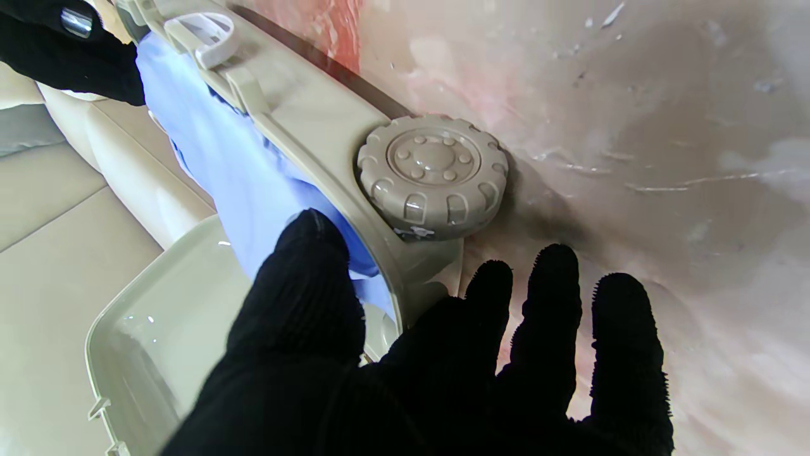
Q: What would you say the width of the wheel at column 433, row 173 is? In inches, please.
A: 2.0 in
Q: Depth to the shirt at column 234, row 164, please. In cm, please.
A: 15.1 cm
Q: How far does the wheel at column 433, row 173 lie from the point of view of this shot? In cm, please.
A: 11.3 cm
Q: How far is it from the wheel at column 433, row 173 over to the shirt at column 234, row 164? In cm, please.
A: 9.4 cm
